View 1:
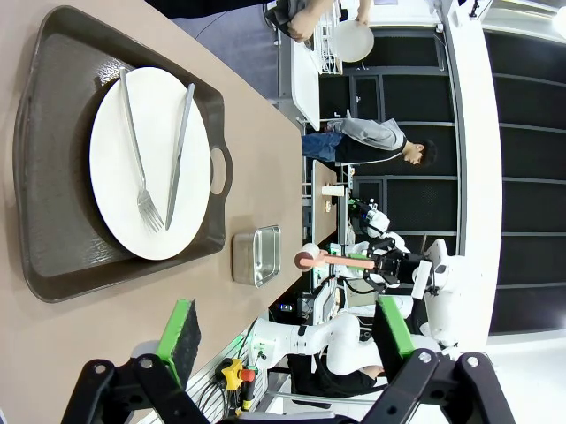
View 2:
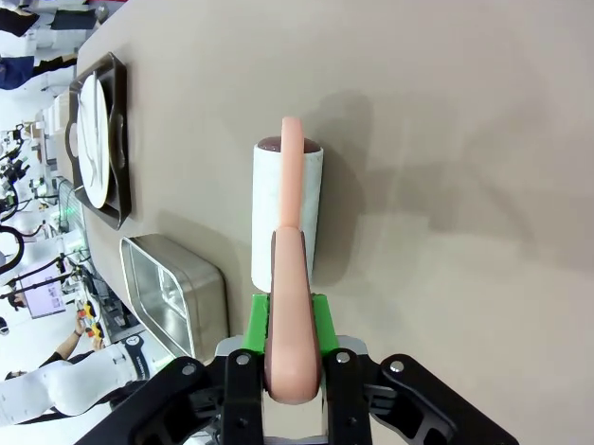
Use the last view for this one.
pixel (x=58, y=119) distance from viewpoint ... 5 feet.
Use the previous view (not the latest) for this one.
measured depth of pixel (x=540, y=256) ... 12 feet.
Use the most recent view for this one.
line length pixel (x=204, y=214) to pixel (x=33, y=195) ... 13 feet.
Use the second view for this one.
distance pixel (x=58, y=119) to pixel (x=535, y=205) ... 7 feet.
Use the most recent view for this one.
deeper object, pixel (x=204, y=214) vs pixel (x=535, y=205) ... Pixel (x=204, y=214).
